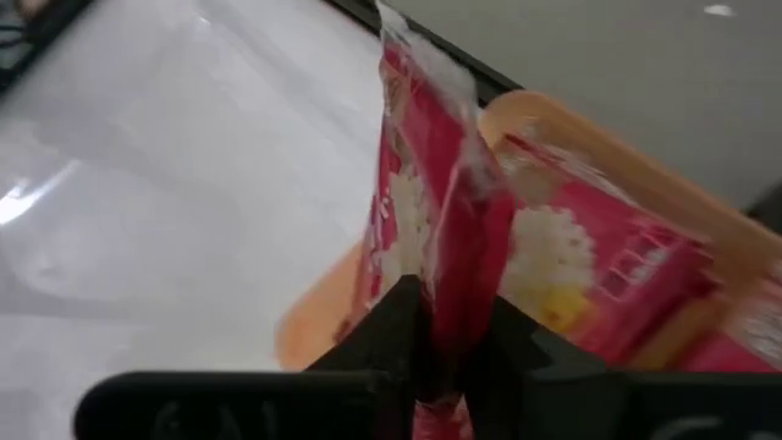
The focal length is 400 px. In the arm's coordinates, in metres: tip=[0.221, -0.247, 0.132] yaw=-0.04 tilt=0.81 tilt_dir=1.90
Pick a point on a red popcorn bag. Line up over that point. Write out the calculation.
Red popcorn bag: pixel (604, 267)
Spot straight below the gripper: (494, 336)
Offset right in the image ≈ 0.055 m
Offset up in the image ≈ 0.020 m
Image right, in the arm's axes = (cos(yaw), sin(yaw)) = (cos(-0.04), sin(-0.04)) = (0.999, -0.040)
Image up, in the arm's axes = (-sin(yaw), cos(yaw)) = (0.040, 0.999)
Move = offset right × image right + offset up × image up = 0.055 × (0.999, -0.040) + 0.020 × (0.040, 0.999) = (0.056, 0.018) m
Target = tip + move = (0.221, -0.247) + (0.056, 0.018) = (0.277, -0.229) m
Length of the move = √(0.056² + 0.018²) = 0.059 m
Lined up to begin with (within 0.02 m)? 0.059 ≥ 0.02, so no
